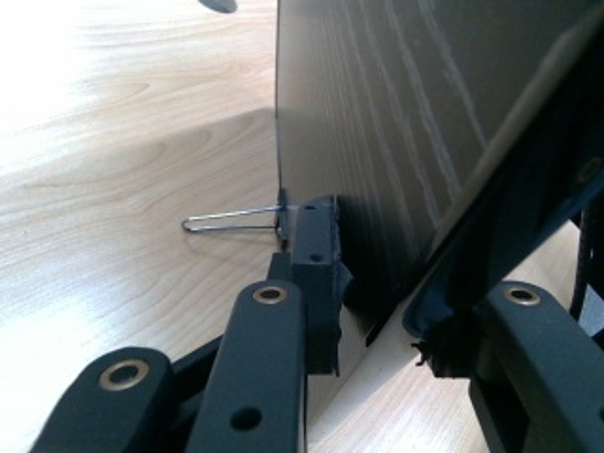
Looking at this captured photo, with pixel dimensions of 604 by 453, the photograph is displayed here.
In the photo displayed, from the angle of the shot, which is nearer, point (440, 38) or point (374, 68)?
point (440, 38)

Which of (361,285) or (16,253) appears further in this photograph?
(16,253)

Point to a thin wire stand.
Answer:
(231, 221)

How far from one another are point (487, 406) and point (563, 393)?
22 mm

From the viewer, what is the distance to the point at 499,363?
0.229 feet

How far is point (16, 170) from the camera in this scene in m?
0.271

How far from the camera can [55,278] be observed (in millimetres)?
246

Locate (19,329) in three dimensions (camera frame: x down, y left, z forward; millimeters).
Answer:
(55, 149, 226)

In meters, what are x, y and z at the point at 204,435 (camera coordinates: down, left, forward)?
(0.025, 0.012, 0.049)

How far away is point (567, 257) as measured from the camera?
1.574ft

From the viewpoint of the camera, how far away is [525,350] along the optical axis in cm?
6.0

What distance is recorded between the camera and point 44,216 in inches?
10.33

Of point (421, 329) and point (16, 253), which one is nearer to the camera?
point (421, 329)

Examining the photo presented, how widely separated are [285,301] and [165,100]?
321 mm

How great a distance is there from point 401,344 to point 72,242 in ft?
0.788

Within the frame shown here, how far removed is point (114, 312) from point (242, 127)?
196 mm

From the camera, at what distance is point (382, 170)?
0.261 ft

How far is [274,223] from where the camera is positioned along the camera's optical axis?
0.327 meters
